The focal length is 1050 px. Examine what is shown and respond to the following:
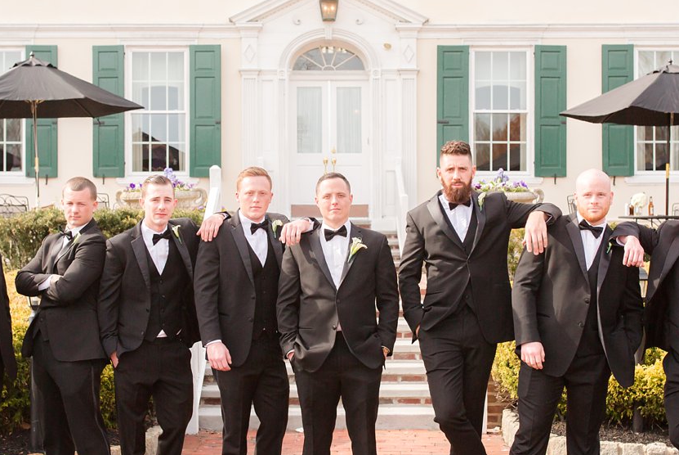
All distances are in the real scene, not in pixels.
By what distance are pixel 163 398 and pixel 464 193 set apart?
192 centimetres

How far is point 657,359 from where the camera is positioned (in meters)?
7.13

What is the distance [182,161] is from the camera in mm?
14400

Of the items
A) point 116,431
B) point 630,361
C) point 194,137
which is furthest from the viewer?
point 194,137

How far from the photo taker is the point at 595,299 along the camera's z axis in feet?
17.2

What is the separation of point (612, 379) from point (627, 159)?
7859mm

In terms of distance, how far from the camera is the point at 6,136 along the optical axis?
1446cm

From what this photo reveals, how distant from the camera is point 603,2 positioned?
14.3 meters

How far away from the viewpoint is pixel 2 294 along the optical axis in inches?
220

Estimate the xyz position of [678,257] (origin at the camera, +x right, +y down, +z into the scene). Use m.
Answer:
(1.73, 0.15, 5.38)

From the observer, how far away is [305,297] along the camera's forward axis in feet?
17.6

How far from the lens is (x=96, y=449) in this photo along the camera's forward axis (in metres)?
5.51

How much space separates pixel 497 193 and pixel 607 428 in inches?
94.5

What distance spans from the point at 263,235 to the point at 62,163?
369 inches

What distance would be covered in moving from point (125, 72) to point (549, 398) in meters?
10.3

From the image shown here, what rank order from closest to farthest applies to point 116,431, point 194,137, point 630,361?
1. point 630,361
2. point 116,431
3. point 194,137

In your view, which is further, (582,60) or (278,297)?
(582,60)

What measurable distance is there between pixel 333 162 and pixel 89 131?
3.38m

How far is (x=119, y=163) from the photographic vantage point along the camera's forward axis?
14.2 meters

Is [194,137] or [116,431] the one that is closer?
[116,431]

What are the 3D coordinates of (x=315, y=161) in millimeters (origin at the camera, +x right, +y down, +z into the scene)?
(-328, -910, 14434)

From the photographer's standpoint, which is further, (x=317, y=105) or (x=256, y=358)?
(x=317, y=105)

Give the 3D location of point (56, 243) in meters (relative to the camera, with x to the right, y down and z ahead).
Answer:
(-1.53, 0.09, 5.65)
